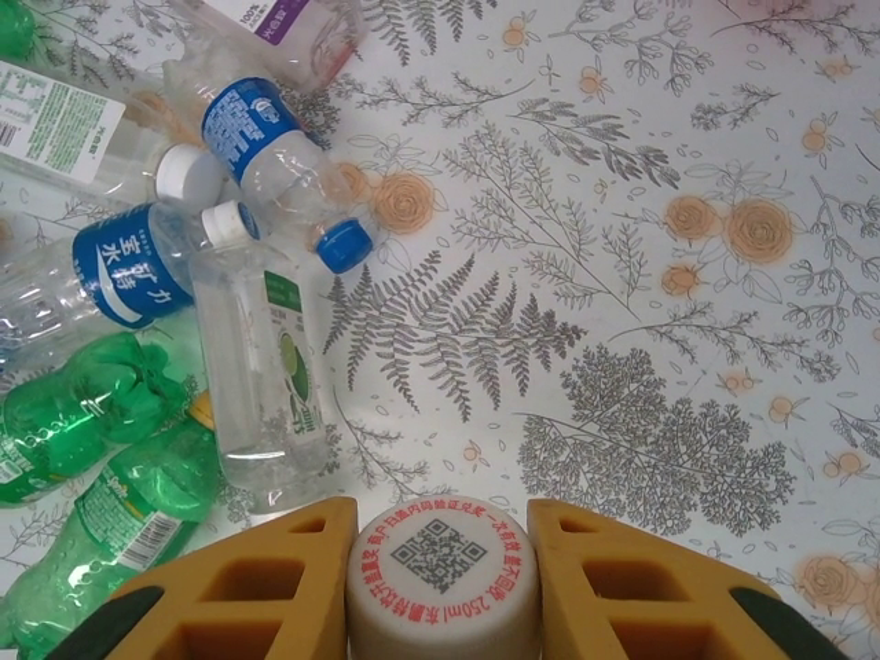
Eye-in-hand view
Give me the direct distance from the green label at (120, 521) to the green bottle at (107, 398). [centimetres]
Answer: 6.5 cm
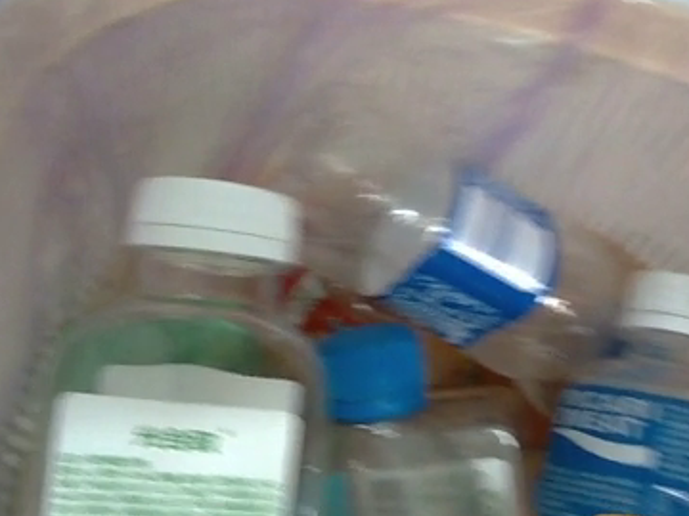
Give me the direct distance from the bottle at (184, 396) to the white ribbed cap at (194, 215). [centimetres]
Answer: 4.4 cm
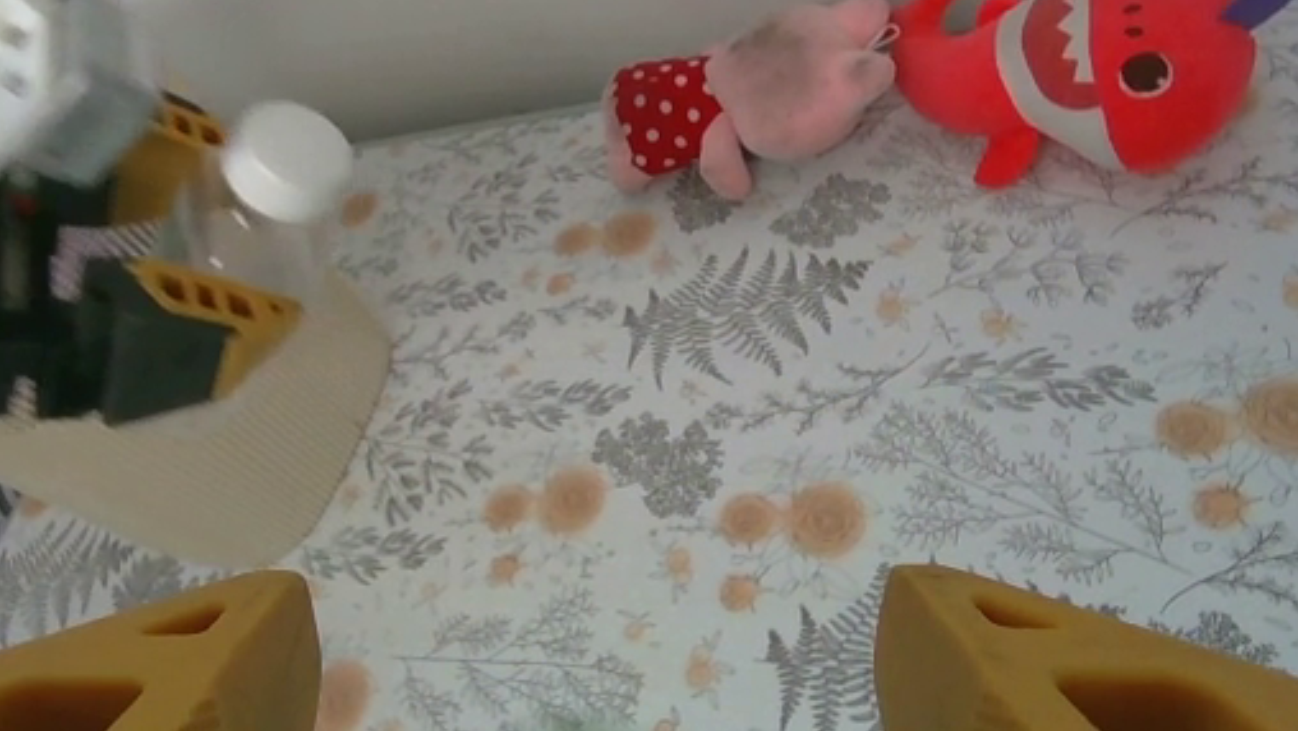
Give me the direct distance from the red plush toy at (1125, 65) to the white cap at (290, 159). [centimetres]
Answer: 41.5 cm
